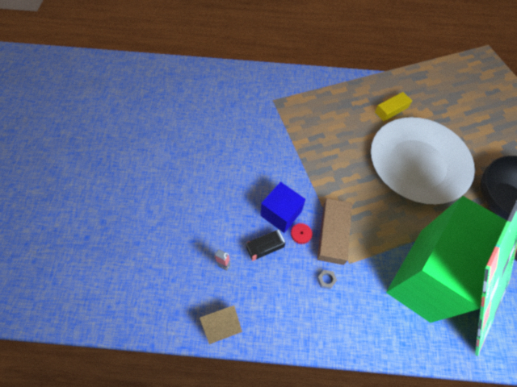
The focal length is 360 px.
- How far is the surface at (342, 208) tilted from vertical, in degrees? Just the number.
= 90
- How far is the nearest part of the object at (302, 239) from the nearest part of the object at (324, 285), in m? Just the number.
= 0.052
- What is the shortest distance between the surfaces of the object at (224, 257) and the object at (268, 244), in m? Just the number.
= 0.034
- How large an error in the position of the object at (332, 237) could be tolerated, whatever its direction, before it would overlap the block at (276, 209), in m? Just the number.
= 0.035
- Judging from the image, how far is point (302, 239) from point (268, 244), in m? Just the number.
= 0.061
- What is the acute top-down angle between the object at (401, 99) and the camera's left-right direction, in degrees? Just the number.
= 32
